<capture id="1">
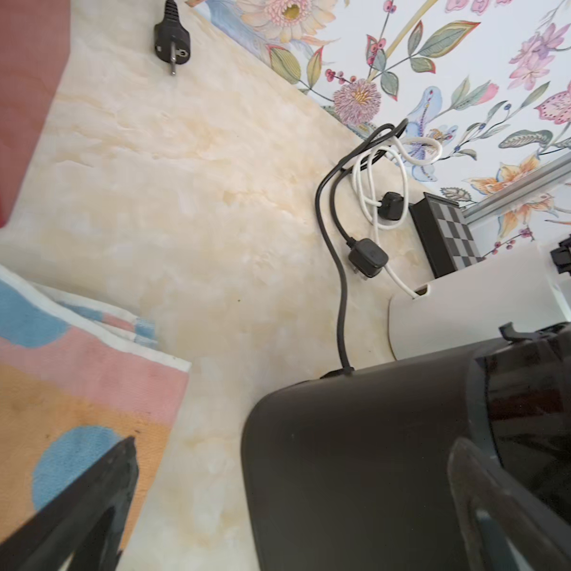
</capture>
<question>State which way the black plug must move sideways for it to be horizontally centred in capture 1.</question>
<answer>right</answer>
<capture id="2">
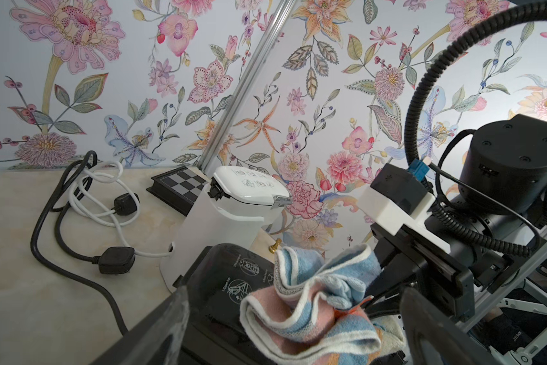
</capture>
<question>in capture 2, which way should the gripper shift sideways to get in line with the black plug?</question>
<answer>left</answer>
